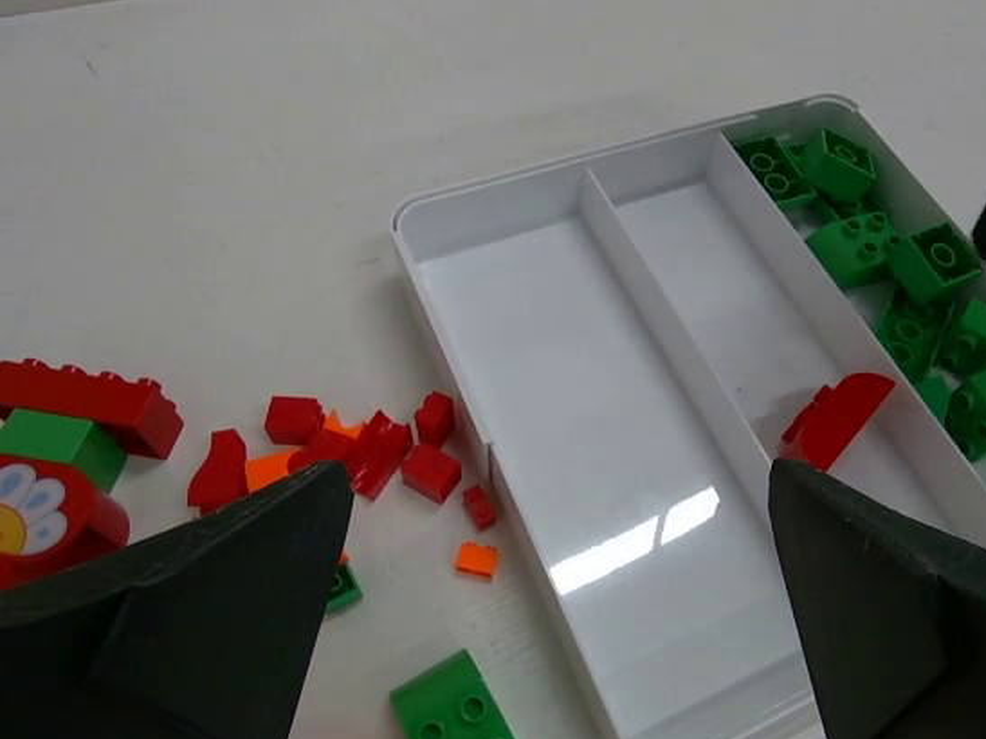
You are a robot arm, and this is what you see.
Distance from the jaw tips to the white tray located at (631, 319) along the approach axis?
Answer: 6.7 in
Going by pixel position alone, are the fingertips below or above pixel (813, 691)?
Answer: above
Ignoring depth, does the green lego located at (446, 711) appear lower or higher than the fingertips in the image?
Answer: lower
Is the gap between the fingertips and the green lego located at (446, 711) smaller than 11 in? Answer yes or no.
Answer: yes
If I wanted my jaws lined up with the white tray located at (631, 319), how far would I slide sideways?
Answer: 1.2 in to the right
